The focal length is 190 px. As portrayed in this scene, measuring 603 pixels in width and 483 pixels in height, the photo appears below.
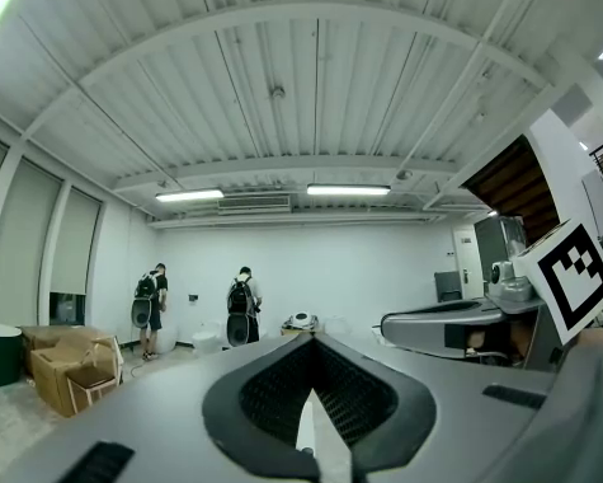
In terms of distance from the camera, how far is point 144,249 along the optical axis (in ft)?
11.28

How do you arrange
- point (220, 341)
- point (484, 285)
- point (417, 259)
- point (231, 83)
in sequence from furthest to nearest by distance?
point (417, 259)
point (220, 341)
point (484, 285)
point (231, 83)

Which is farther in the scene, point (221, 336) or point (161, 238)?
point (161, 238)

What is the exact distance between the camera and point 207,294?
3.58 meters

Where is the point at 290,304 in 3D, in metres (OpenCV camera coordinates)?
(-0.218, 1.180, 3.500)

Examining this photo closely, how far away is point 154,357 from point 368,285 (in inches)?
160.13

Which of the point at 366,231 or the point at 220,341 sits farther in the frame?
the point at 366,231

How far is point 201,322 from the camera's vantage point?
3.46 metres

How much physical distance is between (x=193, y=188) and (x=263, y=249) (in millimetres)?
1717

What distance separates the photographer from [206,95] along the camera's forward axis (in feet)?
4.73

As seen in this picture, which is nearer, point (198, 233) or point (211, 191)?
point (211, 191)

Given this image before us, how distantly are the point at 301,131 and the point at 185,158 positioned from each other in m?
1.63

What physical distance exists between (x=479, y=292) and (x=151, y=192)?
7.17m

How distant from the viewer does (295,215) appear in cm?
337.7

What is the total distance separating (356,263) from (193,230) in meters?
3.48

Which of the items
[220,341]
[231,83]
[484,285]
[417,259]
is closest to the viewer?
[231,83]

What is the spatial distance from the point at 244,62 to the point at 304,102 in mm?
661

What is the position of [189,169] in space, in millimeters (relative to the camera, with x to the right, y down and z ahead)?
(-1592, -1006, 2420)

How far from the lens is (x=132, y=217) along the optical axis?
315.5 cm

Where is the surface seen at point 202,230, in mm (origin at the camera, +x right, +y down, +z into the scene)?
(-2123, -223, 3873)

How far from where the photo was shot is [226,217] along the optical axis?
11.224 ft

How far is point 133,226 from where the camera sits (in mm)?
3191

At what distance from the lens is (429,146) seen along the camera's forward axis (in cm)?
209.8
